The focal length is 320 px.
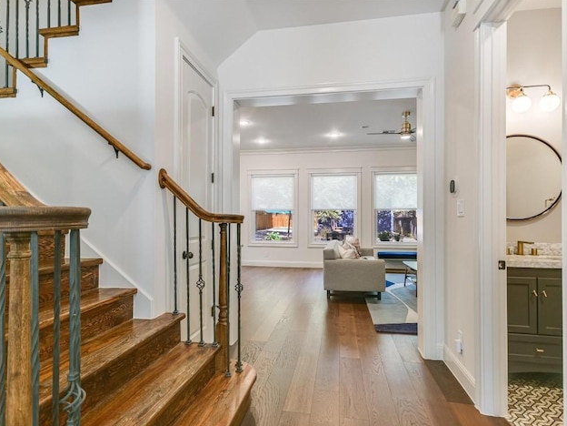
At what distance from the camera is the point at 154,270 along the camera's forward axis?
2077mm

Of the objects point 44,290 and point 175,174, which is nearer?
point 44,290

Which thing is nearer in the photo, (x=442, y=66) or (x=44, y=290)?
(x=44, y=290)

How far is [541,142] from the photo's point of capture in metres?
2.60

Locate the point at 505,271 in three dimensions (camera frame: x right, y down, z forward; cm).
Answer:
(132, 35, 187)

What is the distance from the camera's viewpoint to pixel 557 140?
2.58 metres

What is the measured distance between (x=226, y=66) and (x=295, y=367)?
2.70m

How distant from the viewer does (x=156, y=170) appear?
2.10 metres

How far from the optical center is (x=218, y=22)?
257cm

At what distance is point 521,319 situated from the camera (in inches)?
86.9

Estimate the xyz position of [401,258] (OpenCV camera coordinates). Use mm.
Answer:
(2398, 936, 6410)

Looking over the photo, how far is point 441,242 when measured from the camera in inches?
101

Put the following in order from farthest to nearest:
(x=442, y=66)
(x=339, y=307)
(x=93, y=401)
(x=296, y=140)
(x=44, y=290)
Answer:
(x=296, y=140) → (x=339, y=307) → (x=442, y=66) → (x=44, y=290) → (x=93, y=401)

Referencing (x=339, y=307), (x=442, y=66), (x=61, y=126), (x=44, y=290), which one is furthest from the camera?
(x=339, y=307)

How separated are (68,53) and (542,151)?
145 inches

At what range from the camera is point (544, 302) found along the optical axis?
2.17 metres

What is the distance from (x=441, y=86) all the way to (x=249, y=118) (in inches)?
128

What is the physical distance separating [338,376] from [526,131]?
8.22 ft

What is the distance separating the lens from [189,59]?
2.47 metres

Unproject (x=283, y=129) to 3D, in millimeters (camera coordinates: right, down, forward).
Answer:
(10, -1555, 5920)

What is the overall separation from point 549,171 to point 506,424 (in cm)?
196

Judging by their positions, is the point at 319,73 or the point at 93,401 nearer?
the point at 93,401

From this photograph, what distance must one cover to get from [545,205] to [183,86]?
3046 mm
